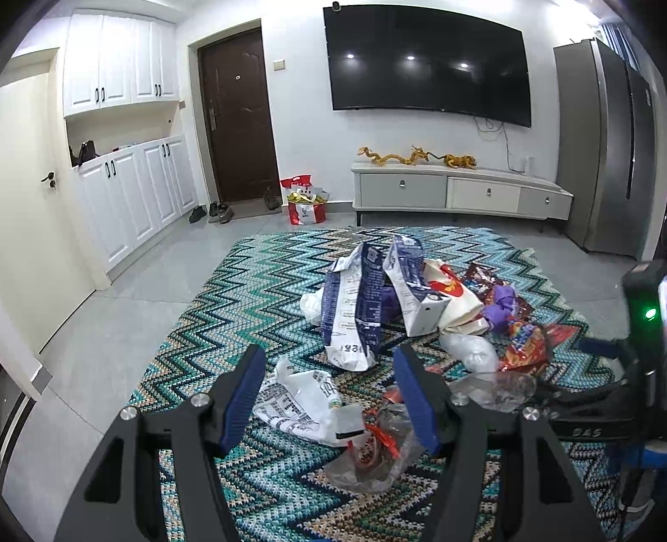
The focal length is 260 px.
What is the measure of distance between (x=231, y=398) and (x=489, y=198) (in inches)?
76.33

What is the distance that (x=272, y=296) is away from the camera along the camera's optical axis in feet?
1.21

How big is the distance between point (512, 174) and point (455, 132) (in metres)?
0.54

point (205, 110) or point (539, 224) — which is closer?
point (539, 224)

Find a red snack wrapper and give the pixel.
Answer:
[525, 345]

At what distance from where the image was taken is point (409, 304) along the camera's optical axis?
0.26 meters

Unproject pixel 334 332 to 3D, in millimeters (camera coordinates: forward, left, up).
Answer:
(257, -1, -62)

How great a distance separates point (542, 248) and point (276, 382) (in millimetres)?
1920

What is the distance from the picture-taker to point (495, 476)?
0.420 feet

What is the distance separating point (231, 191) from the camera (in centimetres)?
271.7

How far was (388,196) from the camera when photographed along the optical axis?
1.65 meters

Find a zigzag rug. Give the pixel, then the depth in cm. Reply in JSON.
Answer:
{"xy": [249, 291], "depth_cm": 38.5}

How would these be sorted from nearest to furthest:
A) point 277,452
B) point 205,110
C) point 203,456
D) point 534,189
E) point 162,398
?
1. point 203,456
2. point 277,452
3. point 162,398
4. point 534,189
5. point 205,110

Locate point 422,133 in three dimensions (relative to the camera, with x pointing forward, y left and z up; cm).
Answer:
(164.1, -64.7, 100.7)

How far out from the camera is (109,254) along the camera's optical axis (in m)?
1.44

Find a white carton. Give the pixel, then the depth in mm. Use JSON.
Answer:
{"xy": [419, 304], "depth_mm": 242}

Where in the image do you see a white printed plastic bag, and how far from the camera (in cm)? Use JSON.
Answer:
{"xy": [300, 402], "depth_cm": 20.7}

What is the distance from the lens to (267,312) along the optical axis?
13.34 inches

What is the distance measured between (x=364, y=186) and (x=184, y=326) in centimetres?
150.6

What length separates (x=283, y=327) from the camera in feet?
1.03

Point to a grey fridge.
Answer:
(609, 156)

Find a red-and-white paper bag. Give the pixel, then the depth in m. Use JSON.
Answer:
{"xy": [306, 209], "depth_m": 1.843}

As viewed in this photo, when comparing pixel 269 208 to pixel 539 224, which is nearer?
pixel 539 224
